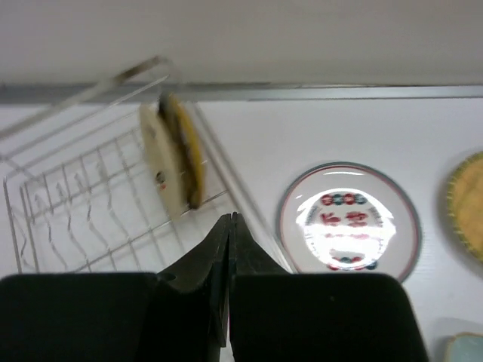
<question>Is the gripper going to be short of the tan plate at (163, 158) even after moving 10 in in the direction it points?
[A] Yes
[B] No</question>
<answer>B</answer>
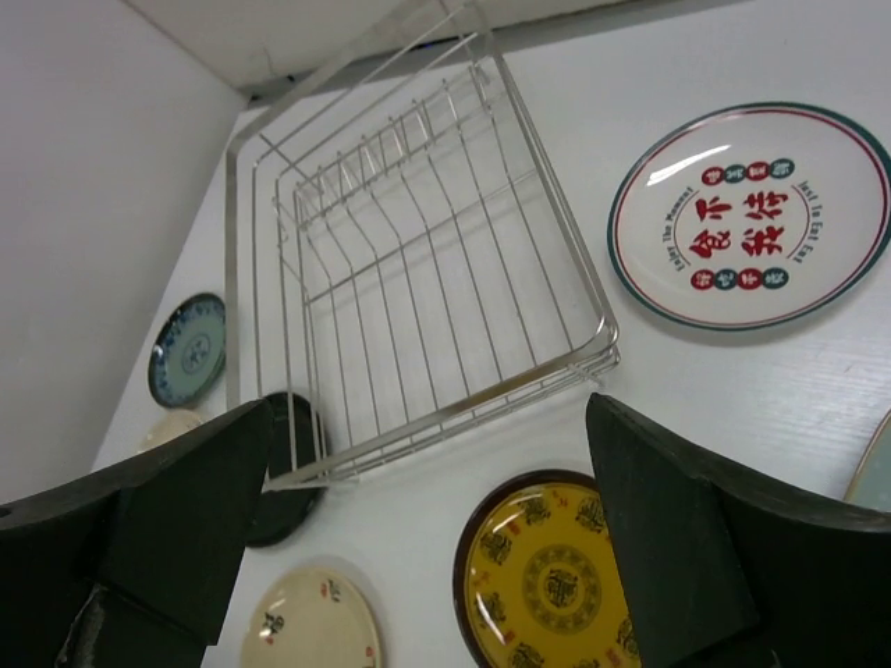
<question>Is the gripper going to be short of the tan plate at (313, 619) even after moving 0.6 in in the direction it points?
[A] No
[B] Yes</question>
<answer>B</answer>
